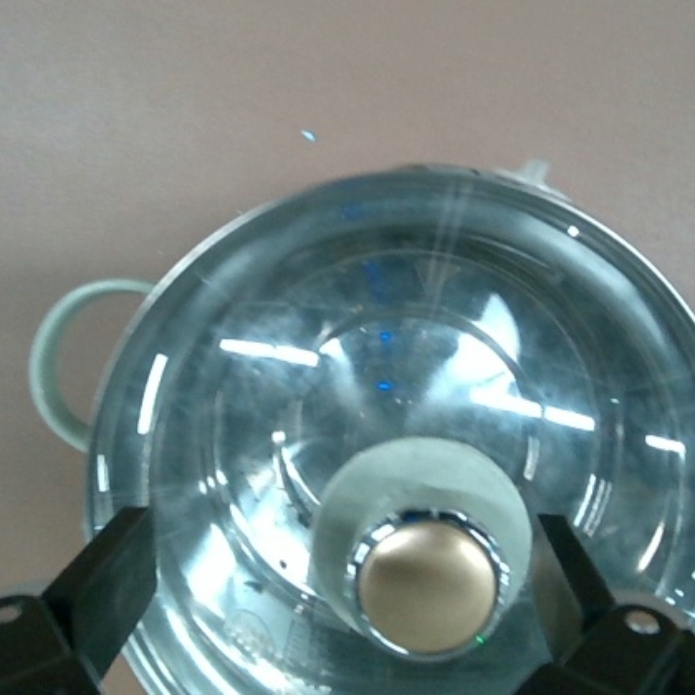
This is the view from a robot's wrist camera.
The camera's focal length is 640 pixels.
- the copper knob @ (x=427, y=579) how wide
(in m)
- Around 0.034 m
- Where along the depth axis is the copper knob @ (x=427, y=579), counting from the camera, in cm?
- Around 16.2 cm
